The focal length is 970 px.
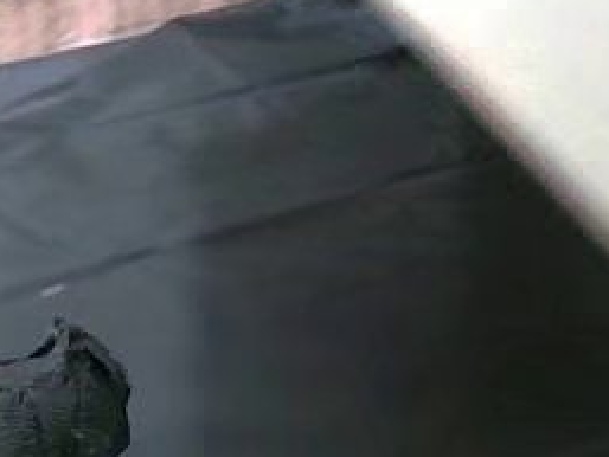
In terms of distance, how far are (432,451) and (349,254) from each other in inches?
4.85

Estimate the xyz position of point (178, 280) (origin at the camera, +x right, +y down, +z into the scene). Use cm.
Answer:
(-4.9, 2.1, 38.3)

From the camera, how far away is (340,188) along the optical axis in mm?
436

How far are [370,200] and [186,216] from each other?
0.083m

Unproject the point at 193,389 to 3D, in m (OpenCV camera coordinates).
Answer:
(-0.036, 0.054, 0.315)

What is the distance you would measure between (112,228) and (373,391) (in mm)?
179

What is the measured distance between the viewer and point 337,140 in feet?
1.588

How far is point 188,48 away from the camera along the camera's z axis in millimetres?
661

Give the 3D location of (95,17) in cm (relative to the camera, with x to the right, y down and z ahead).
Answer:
(-21.6, -21.8, 102.4)

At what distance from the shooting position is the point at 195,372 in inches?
12.75

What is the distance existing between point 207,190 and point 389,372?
176mm

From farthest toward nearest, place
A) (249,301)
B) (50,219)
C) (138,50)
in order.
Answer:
(138,50) > (50,219) > (249,301)

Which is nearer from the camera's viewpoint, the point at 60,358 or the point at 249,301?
the point at 60,358

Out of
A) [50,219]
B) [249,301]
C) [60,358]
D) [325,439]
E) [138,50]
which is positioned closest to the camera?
[60,358]

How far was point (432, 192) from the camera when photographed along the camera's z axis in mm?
419

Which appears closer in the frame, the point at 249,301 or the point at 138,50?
the point at 249,301

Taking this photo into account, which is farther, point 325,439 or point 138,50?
point 138,50

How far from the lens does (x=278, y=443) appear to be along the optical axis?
284 mm

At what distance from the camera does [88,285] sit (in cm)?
38.9

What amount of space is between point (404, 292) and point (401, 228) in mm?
51

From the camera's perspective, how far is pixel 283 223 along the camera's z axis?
412mm

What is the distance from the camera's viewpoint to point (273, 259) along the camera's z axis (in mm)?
386
